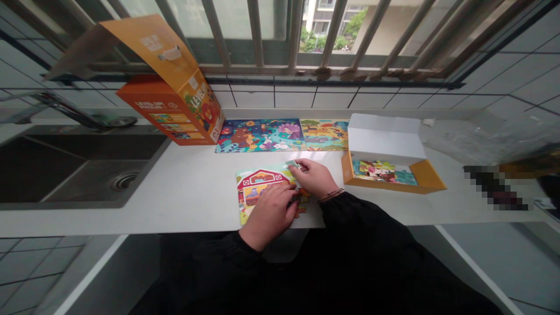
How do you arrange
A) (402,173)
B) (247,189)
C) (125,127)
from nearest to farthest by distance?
(247,189), (402,173), (125,127)

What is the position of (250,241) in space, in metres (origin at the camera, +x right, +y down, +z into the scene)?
(-0.060, 0.196, 0.248)

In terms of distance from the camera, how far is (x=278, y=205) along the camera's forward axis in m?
0.287

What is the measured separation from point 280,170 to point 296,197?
0.109 m

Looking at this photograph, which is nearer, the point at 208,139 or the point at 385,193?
the point at 385,193

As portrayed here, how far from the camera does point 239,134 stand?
0.530 meters

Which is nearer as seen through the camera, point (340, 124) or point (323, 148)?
point (323, 148)

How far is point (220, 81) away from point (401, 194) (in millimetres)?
706

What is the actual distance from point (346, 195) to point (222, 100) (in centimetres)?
58.5

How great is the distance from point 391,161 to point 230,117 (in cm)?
62.4

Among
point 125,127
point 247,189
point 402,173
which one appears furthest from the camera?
point 125,127

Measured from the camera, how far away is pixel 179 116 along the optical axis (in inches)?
14.21

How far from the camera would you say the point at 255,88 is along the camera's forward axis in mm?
486

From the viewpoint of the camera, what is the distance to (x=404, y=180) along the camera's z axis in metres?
0.410

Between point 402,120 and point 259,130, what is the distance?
1.580ft

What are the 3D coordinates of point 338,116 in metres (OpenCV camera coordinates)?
(0.237, -0.241, 0.606)

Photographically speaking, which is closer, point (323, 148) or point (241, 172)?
point (241, 172)

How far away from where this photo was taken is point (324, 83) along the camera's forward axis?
1.582 feet

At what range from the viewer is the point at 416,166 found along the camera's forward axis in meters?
0.422

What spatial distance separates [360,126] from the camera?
0.442 metres

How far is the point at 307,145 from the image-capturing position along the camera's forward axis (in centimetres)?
50.0

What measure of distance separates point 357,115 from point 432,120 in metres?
0.430

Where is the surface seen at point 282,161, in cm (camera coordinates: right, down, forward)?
(-0.5, 1.5, 43.8)
